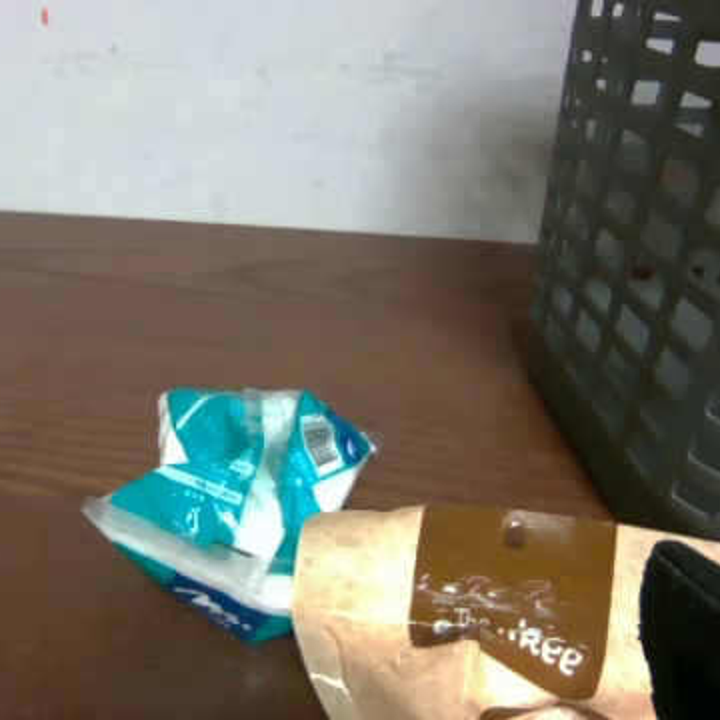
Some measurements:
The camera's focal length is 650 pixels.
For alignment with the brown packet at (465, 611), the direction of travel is right.
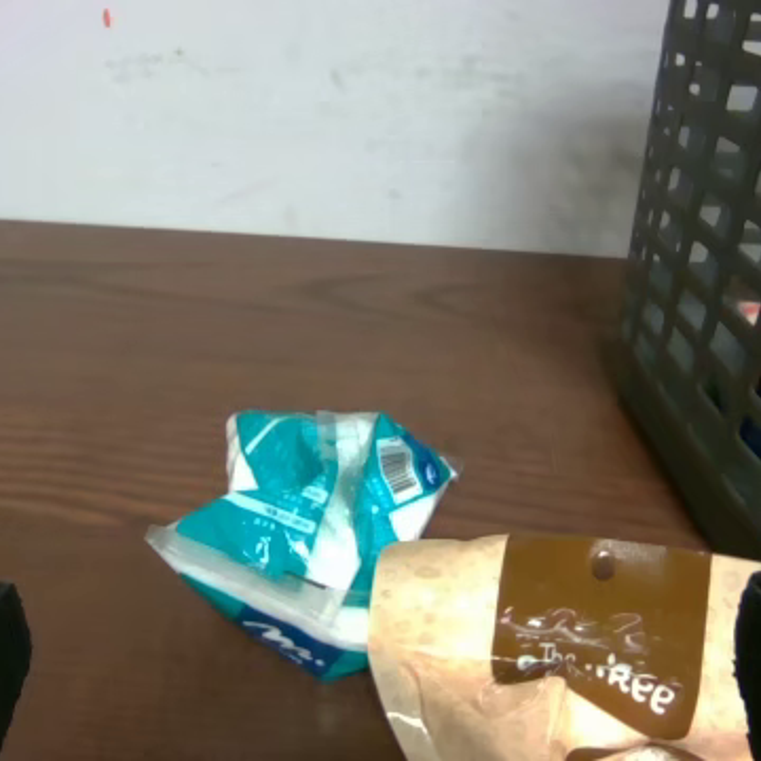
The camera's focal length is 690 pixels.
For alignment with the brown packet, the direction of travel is right.
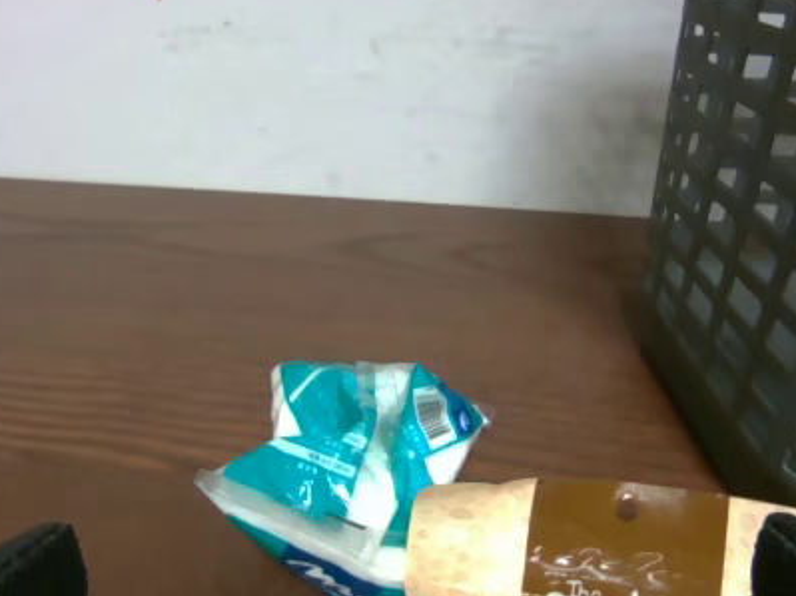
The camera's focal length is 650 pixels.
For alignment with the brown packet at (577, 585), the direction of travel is right.
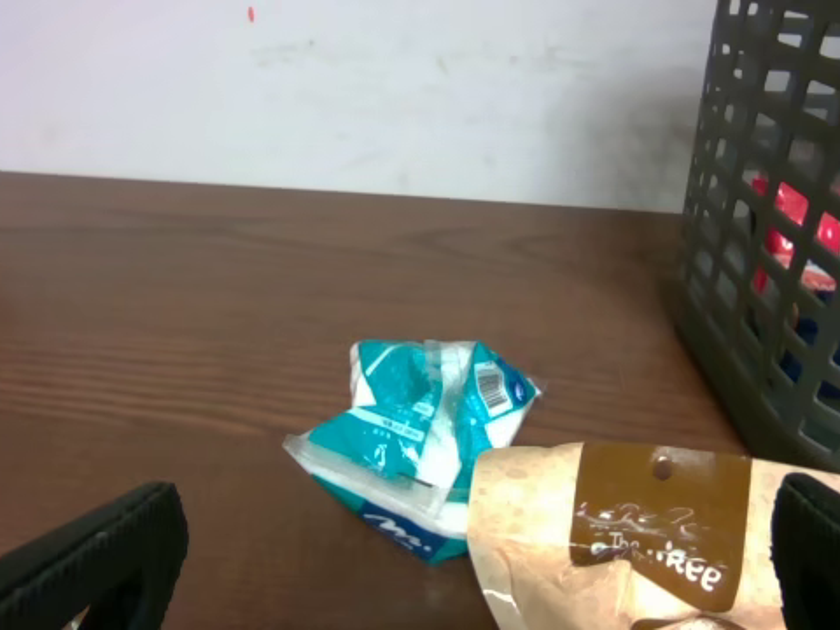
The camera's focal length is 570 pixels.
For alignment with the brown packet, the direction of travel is right.
